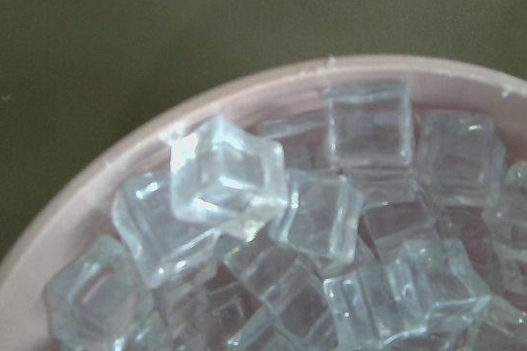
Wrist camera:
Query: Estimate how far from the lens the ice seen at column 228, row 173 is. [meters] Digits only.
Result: 0.116
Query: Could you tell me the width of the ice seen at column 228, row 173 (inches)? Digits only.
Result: 1.3
